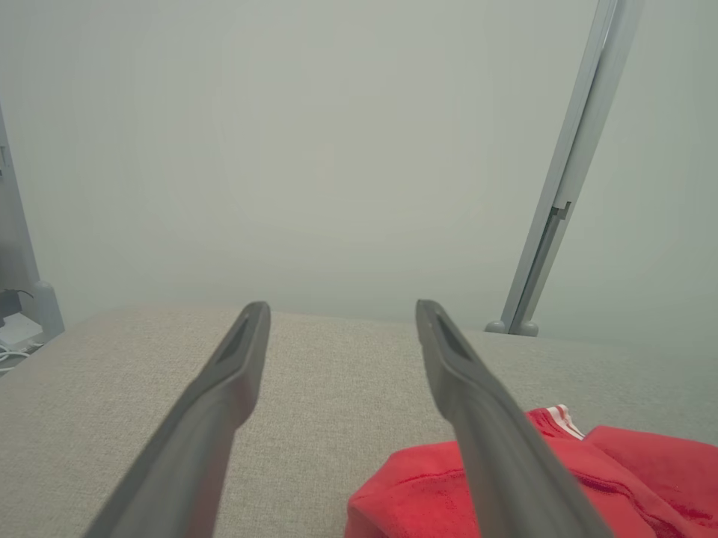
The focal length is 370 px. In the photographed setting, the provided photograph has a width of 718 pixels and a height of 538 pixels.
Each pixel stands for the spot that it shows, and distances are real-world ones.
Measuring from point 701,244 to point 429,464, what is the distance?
2.789 ft

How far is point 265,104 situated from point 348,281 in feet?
1.160

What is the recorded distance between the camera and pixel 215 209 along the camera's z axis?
0.681 meters

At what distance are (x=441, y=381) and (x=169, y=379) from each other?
323 millimetres

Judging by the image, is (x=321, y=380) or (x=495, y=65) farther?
(x=495, y=65)

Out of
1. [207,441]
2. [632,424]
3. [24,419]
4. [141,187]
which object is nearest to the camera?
[207,441]

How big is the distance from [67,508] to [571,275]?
84.0 cm

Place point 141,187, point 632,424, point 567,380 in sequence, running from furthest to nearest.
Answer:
point 141,187 > point 567,380 > point 632,424

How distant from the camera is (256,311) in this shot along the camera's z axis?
9.6 cm

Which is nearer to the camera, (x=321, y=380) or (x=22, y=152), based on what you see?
(x=321, y=380)

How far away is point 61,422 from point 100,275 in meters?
0.552

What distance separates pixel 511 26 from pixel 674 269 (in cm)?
58.1

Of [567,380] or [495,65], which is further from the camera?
[495,65]

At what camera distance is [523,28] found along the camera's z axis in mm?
586

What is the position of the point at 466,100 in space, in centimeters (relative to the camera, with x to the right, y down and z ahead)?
(17.8, -28.1, 62.6)

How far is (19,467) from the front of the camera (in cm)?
23.1

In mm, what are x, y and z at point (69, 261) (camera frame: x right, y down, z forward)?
(-584, -16, 711)

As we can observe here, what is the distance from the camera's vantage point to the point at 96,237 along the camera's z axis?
2.273 ft

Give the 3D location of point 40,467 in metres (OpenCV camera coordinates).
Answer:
(-0.222, 0.138, 0.233)

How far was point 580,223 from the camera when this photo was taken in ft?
2.358

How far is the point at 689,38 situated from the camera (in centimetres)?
59.5

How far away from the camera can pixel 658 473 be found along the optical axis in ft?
0.781

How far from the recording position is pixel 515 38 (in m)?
0.592
